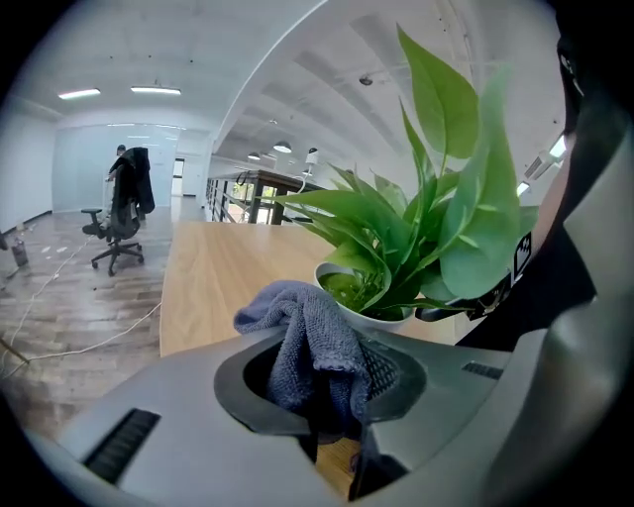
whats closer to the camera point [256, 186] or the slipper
not visible
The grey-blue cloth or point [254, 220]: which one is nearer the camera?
the grey-blue cloth
